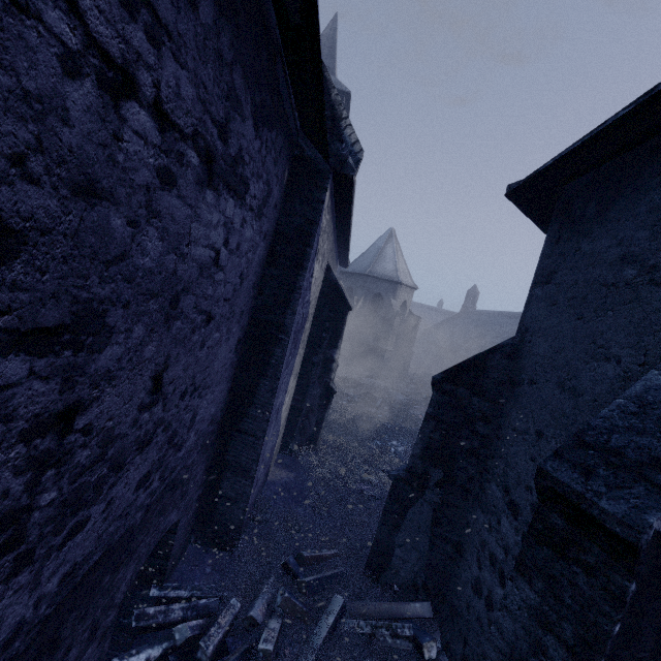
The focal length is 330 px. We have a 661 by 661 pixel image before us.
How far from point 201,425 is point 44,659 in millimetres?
2431

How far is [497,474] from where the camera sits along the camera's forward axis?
4.68 meters

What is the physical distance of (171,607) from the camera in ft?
15.1

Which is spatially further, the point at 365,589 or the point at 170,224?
the point at 365,589

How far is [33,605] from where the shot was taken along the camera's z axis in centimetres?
197

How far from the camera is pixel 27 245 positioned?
136 centimetres

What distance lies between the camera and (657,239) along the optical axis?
3135 millimetres

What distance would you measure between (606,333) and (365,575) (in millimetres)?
5172

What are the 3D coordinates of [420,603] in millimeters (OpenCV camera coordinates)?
(1414, 4275, 5172)

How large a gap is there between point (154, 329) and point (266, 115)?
2722mm

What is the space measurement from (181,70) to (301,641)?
6.21 metres

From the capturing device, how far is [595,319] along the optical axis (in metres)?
3.63

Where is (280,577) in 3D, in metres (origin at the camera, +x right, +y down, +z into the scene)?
(-0.82, 4.03, 5.39)

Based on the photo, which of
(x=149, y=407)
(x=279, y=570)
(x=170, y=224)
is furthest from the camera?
(x=279, y=570)

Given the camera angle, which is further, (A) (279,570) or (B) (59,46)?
(A) (279,570)

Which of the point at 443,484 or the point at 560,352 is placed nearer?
the point at 560,352

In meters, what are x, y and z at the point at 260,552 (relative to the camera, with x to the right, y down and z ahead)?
(-1.23, 3.92, 5.84)

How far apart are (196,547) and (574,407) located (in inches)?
249

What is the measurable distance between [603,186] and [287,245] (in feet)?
14.1

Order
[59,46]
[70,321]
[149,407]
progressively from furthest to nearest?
1. [149,407]
2. [70,321]
3. [59,46]

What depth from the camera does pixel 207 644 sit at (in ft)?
13.3

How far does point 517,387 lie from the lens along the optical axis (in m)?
4.73

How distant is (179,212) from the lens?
242 cm
